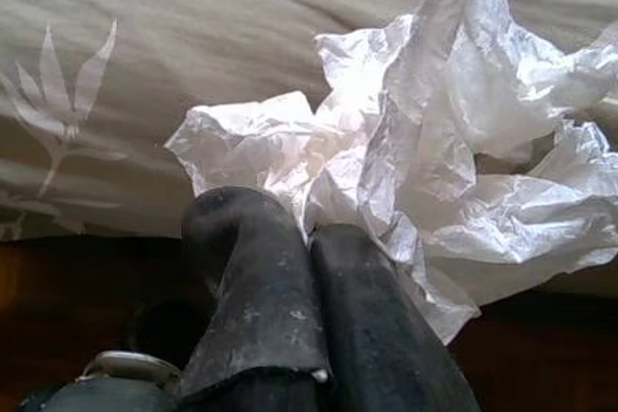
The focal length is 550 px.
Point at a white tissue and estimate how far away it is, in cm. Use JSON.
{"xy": [445, 144], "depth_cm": 11.3}
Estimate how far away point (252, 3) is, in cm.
24.0
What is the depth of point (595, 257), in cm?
11.3
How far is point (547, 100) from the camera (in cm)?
11.9
